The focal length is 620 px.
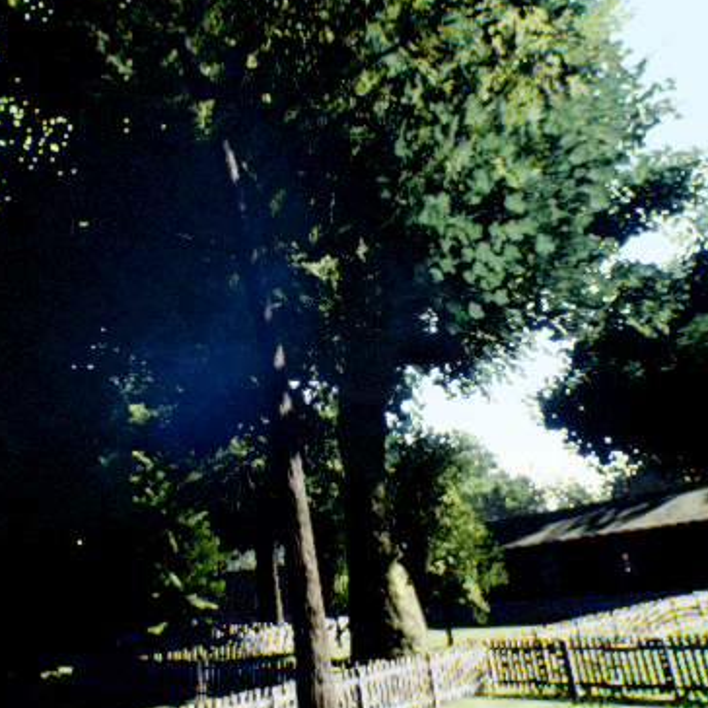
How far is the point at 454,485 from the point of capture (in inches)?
860

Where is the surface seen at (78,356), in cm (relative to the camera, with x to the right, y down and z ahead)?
(-1065, 9, 2337)

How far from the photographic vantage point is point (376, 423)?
27.3m

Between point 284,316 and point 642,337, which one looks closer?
point 284,316

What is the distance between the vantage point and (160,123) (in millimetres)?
17508

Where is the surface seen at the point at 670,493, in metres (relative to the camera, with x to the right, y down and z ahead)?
(19.52, 8.61, 40.15)

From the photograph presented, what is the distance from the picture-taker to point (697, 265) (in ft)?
180

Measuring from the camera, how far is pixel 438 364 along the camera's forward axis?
1599 inches

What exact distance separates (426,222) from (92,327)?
14.3 m

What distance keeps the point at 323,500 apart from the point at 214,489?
10.2 metres

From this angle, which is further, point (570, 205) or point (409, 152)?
point (570, 205)

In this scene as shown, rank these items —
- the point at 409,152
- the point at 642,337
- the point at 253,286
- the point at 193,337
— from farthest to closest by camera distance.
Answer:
the point at 642,337 → the point at 193,337 → the point at 409,152 → the point at 253,286

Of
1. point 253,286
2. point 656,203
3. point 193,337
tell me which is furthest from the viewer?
point 656,203

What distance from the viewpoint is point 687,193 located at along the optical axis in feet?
119

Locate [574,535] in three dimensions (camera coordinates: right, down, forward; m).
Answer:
(13.18, 10.93, 38.63)

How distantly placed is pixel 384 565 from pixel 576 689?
9702 millimetres

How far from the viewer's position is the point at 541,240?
47.1 feet

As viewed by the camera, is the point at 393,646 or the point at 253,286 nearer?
the point at 253,286

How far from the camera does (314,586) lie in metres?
10.00

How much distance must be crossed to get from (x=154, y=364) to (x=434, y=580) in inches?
685

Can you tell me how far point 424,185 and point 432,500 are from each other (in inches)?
443

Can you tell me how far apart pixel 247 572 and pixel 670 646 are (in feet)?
229

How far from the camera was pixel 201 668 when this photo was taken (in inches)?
861
